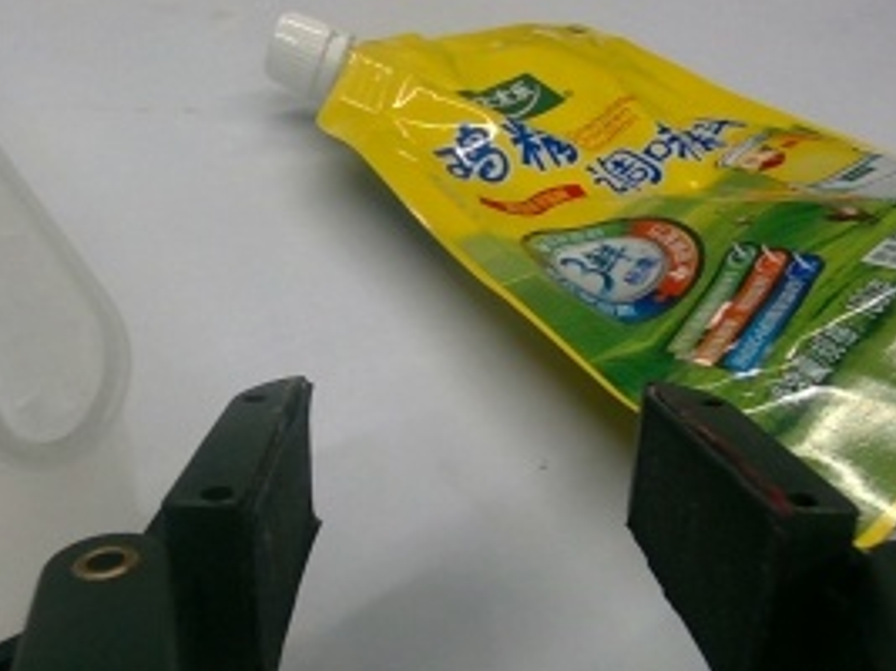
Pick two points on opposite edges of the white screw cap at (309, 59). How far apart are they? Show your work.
Real size ≈ 2.0 cm
Edges: (272, 43), (336, 71)
Size in pixels = √((336 - 272)² + (71 - 43)²) = 70 px
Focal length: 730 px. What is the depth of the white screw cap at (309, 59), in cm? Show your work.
Depth = focal length · real size / size in pixels = 730 · 2.0 / 70 = 20.9 cm
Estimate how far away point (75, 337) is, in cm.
15.6
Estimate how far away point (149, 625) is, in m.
0.058
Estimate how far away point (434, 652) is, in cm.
11.9
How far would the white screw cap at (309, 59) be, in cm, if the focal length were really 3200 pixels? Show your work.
Depth = focal length · real size / size in pixels = 3200 · 2.0 / 70 = 91.4 cm
